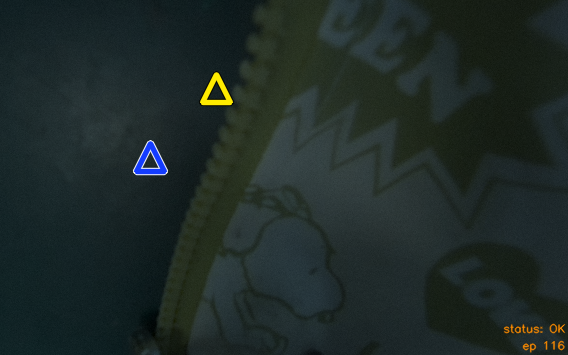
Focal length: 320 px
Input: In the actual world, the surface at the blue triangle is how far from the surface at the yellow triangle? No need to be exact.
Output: 21 mm.
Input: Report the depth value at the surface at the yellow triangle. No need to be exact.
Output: 67 mm.
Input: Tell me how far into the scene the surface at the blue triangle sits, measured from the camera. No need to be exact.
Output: 71 mm.
